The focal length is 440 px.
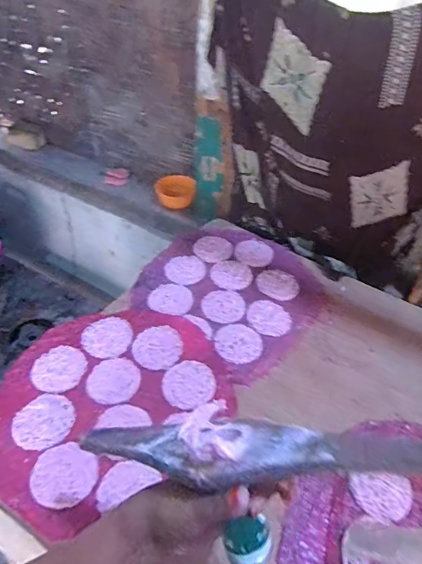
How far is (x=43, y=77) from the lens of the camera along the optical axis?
52.99 inches

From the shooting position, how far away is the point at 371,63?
65.9 cm

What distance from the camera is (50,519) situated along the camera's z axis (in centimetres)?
56.2

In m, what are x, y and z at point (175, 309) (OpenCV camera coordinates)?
(-0.062, 0.045, 0.789)

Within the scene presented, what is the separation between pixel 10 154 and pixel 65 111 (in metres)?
0.24

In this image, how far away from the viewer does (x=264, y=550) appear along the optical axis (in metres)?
0.33

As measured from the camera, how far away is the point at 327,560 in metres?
0.55

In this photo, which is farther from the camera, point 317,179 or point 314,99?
point 317,179

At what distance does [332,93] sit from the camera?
723 millimetres

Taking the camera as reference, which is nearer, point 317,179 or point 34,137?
point 317,179

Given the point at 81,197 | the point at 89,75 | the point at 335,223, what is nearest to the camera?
the point at 335,223

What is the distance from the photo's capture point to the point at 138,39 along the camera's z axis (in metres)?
1.04

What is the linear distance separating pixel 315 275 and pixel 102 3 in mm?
816

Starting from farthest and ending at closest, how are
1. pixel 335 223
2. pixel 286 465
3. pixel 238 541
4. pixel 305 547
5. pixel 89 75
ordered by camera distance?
pixel 89 75 > pixel 335 223 > pixel 305 547 > pixel 238 541 > pixel 286 465

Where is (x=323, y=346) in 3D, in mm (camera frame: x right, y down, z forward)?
(191, 106, 755)

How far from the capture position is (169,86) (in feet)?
3.57

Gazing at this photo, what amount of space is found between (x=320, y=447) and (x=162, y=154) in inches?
43.15

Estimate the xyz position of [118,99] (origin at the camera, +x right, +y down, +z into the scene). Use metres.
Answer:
(-0.265, -0.525, 1.210)

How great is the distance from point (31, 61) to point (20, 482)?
1212 mm

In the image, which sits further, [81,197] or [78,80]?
[81,197]

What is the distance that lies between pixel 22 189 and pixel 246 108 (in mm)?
929

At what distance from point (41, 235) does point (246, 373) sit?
3.301 ft

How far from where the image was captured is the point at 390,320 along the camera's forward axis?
0.83 metres
